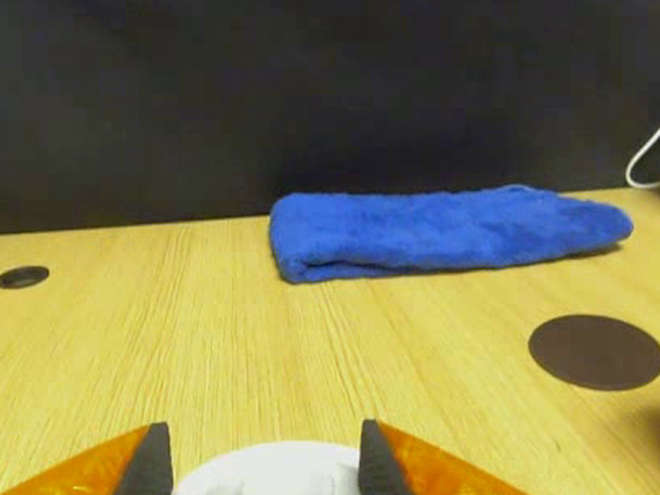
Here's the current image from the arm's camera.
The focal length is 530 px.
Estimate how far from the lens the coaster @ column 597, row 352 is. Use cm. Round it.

around 32 centimeters

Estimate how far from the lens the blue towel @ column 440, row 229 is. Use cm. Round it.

around 48 centimeters

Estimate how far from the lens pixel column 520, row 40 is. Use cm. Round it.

around 51 centimeters

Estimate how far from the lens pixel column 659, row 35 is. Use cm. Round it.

around 52 centimeters

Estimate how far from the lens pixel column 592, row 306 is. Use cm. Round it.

around 37 centimeters

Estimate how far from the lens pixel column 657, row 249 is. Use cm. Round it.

around 47 centimeters

